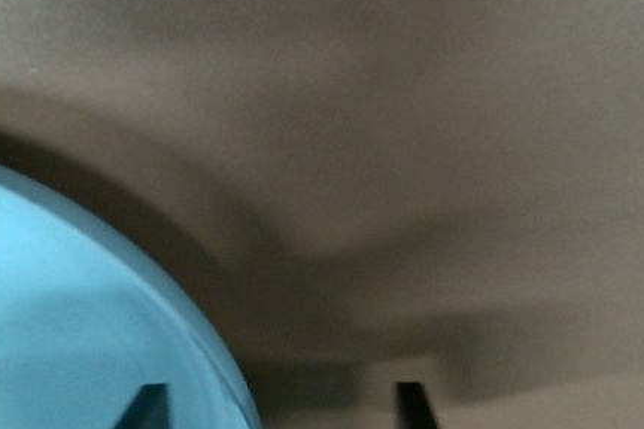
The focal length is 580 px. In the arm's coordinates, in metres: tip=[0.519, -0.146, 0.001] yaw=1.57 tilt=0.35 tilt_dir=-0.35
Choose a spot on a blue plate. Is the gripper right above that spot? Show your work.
Blue plate: pixel (3, 326)
Spot straight below the gripper: (283, 404)
Error right in the picture ≈ -0.080 m
Error up in the picture ≈ 0.021 m
Picture right, in the arm's axes = (cos(yaw), sin(yaw)) = (cos(1.57), sin(1.57)) = (0.001, 1.000)
Picture up, in the arm's axes = (-sin(yaw), cos(yaw)) = (-1.000, 0.001)
Move = error right × picture right + error up × picture up = -0.080 × (0.001, 1.000) + 0.021 × (-1.000, 0.001) = (-0.021, -0.080) m
Goal = tip + move = (0.519, -0.146) + (-0.021, -0.080) = (0.498, -0.226) m
Length of the move = √((-0.021)² + (-0.080)²) = 0.083 m
Lined up (within 0.02 m)? 0.083 ≥ 0.02, so no
